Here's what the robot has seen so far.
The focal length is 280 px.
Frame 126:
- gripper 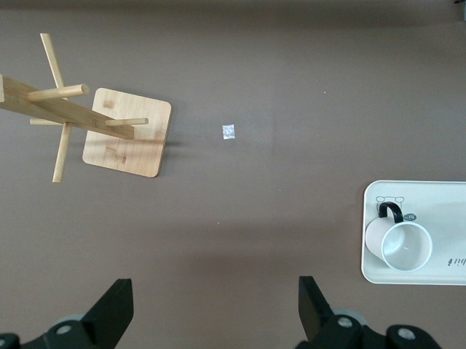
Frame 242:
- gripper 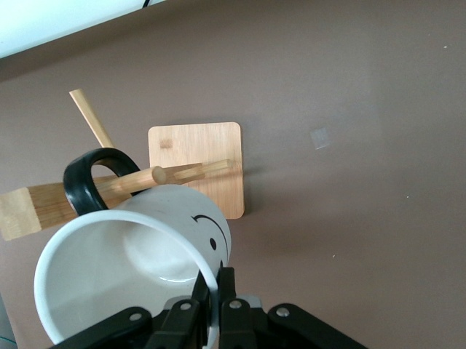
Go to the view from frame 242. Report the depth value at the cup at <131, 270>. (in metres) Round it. Approximately 0.20 meters
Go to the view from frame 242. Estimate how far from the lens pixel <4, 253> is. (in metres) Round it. Approximately 0.56 meters
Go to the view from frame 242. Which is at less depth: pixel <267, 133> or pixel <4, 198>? Pixel <4, 198>
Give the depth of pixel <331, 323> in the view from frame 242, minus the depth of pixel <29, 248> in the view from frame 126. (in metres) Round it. -0.13 meters
